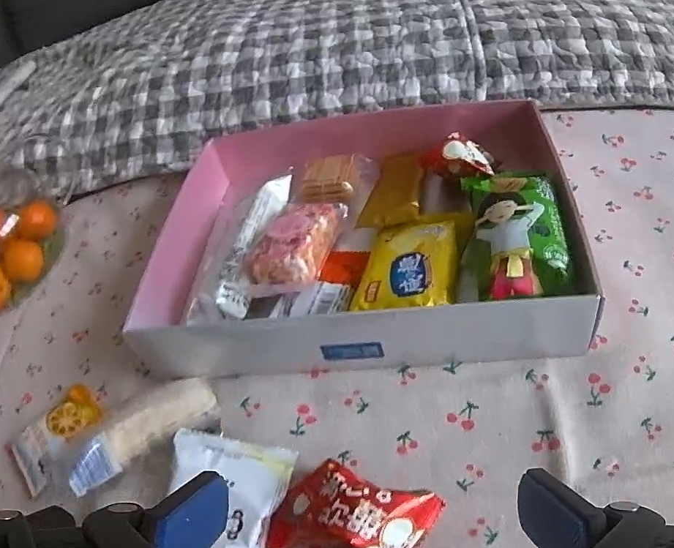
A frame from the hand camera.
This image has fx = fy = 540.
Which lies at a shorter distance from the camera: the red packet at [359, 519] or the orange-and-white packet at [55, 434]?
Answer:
That would be the red packet.
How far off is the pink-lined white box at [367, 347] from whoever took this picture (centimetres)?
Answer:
Around 27.1 centimetres.
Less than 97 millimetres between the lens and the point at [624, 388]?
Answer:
no
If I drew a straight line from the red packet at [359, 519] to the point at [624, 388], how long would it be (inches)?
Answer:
I get 5.8 inches.
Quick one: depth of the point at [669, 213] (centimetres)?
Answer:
Approximately 31.5 centimetres.
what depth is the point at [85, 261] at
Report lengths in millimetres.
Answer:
I'd estimate 432 millimetres.
